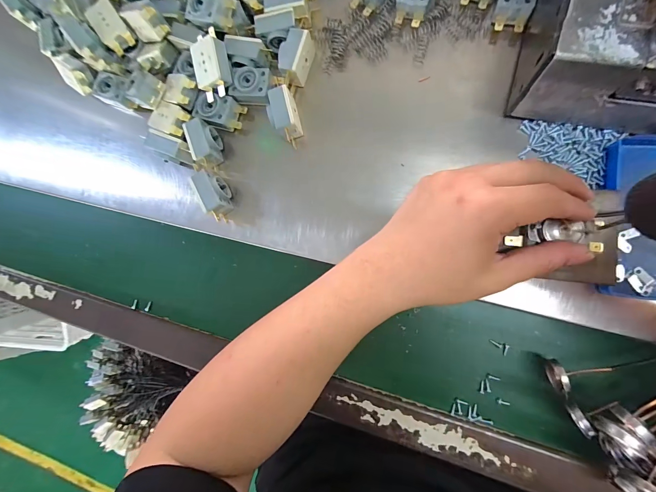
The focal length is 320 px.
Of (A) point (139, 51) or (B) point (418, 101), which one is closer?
(B) point (418, 101)

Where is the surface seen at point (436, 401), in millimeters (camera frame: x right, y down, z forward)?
(94, 135, 273)

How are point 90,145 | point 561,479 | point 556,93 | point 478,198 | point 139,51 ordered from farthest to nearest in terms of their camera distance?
point 90,145
point 139,51
point 561,479
point 556,93
point 478,198

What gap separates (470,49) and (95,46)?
334 mm

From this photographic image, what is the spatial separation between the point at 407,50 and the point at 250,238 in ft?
0.717

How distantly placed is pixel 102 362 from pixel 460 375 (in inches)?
34.78

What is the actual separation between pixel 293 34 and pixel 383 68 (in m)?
0.083

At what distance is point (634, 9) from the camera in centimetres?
16.8

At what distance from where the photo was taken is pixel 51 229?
1.890 feet

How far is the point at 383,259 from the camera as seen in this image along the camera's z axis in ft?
0.709

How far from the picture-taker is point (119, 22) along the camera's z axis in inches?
11.74

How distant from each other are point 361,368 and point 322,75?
0.896ft

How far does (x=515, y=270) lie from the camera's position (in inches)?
7.71

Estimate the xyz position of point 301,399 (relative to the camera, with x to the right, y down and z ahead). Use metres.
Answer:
(-0.021, 0.121, 0.249)

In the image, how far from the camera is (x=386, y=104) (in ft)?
0.922

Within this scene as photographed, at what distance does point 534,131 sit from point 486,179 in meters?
0.105

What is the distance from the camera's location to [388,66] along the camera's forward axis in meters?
0.281

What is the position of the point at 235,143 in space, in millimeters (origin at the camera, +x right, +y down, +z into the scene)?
(-92, -101, 312)

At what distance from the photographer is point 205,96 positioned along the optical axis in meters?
0.290

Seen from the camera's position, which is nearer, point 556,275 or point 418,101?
point 556,275

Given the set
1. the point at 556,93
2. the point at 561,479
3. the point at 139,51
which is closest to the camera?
the point at 556,93

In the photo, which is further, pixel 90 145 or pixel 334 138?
pixel 90 145

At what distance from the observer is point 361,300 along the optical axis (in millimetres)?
213
